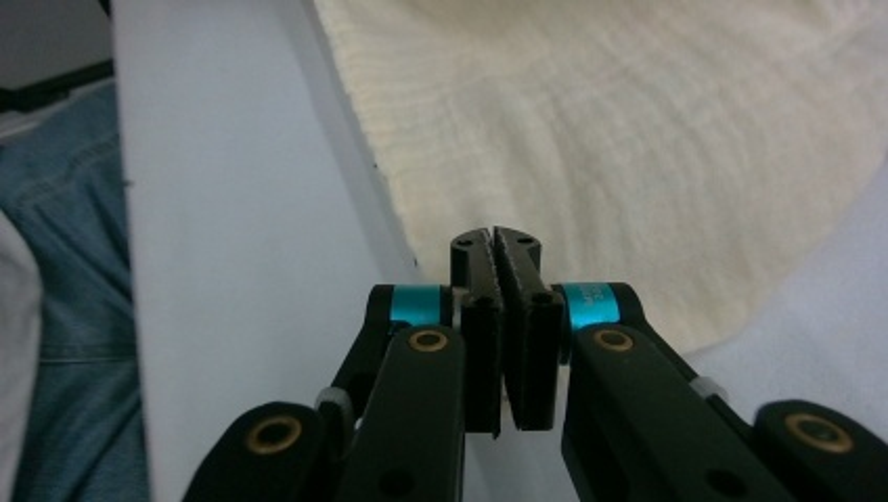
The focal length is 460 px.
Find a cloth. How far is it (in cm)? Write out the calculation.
Position in the image: (652, 137)
Opposite edges: (386, 175), (868, 175)
Apparent size = 868 - 386 = 482 px
Actual size: about 13.7 cm
Depth = focal length * actual size / apparent size = 460 * 13.7 / 482 = 13.1 cm
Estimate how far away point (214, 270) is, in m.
0.14
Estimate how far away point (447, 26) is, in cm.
17.8
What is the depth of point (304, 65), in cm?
18.1
